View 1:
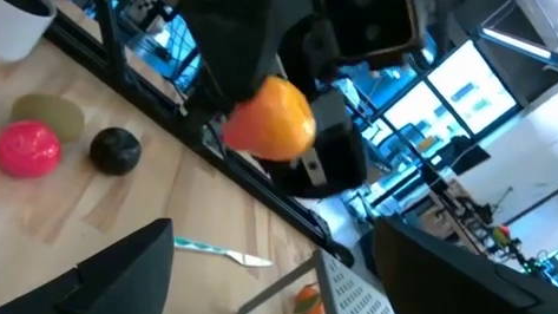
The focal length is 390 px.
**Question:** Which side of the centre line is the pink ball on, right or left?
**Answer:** left

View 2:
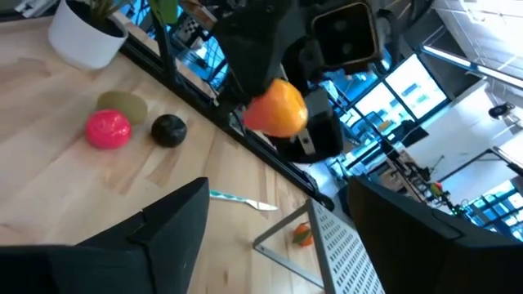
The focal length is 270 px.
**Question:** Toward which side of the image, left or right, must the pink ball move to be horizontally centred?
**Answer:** right

